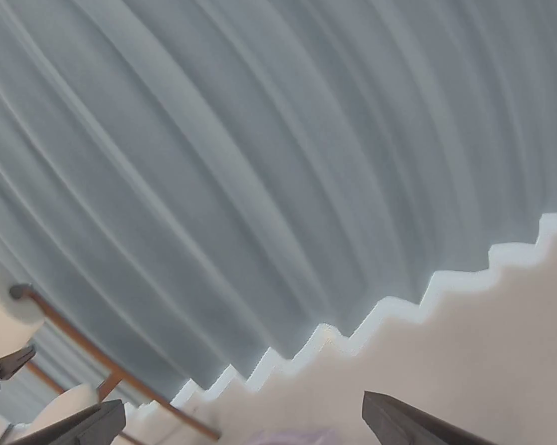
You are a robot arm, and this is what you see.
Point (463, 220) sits 24.1 in from the camera.
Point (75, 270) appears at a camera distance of 27.0 in.
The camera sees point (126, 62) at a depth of 19.5 in.
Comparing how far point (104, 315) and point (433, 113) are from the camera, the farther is point (104, 315).
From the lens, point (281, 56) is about 19.2 in away.
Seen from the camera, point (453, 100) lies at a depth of 20.4 in.
